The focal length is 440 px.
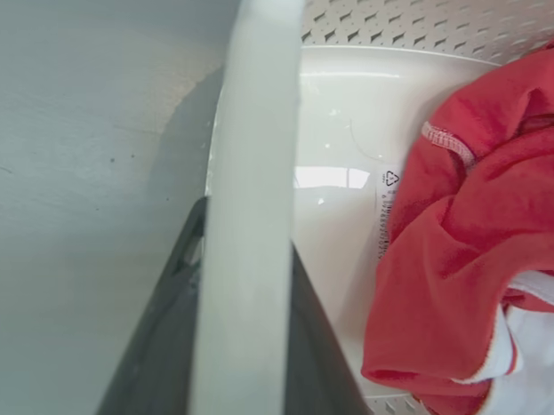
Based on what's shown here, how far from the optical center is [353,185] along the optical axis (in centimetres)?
22.1

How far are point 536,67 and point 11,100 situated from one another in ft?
0.783

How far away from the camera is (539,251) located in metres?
0.182

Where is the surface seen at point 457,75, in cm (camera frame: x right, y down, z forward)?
(9.3, -6.8, 23.1)

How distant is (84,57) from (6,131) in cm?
4.7

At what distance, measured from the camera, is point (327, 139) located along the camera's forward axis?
214 mm

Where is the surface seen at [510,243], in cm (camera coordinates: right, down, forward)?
(9.3, 1.4, 18.2)

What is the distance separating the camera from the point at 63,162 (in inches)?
7.16

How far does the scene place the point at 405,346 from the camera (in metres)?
0.189

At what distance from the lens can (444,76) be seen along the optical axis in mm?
229

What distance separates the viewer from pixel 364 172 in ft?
0.727

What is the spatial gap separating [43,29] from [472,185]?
201 mm

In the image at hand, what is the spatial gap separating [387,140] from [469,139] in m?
0.037

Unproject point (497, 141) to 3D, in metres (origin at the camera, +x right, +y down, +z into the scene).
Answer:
(0.104, -0.032, 0.214)

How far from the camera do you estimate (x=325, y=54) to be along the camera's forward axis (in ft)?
0.685

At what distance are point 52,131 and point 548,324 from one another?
0.760ft

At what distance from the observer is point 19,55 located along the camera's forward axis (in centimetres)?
17.2

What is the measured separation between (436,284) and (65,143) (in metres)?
0.168
